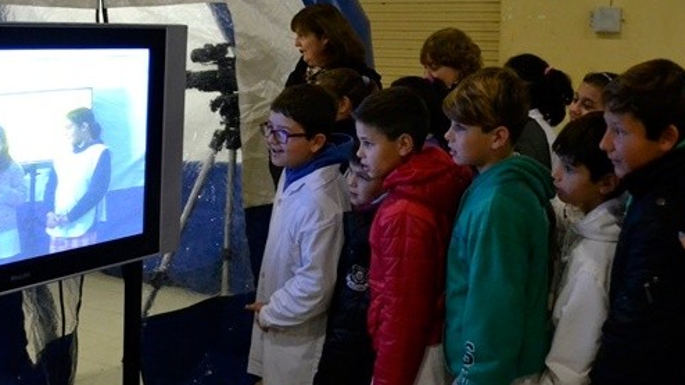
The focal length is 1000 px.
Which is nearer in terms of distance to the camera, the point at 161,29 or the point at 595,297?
the point at 595,297

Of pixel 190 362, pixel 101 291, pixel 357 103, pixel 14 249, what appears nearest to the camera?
pixel 14 249

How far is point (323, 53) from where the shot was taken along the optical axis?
377cm

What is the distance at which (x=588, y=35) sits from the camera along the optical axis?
6689mm

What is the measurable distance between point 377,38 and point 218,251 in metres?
4.21

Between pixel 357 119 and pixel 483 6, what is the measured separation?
4.97 meters

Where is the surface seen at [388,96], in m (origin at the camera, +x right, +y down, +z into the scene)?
(0.12, -0.24, 2.55)

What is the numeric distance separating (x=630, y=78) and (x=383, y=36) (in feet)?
19.3

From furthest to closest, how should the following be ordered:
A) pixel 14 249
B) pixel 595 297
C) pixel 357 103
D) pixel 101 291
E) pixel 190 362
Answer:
pixel 101 291 → pixel 190 362 → pixel 357 103 → pixel 14 249 → pixel 595 297

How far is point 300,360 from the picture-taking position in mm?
2873

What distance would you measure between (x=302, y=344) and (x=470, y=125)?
2.85ft

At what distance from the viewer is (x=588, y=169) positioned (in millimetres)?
2352

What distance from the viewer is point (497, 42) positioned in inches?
287

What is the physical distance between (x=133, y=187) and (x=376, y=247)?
93 centimetres

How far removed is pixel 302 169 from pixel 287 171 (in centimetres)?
11

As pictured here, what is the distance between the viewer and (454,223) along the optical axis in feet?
8.09

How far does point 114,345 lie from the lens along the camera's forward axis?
15.1ft

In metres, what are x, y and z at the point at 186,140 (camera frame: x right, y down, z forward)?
(-0.64, -0.21, 4.10)

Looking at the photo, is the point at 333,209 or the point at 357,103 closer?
the point at 333,209

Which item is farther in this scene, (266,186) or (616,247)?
(266,186)

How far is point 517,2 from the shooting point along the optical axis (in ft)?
23.0

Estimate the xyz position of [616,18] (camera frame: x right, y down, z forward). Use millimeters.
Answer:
(1761, -1120, 6528)

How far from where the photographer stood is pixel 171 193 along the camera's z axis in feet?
10.4
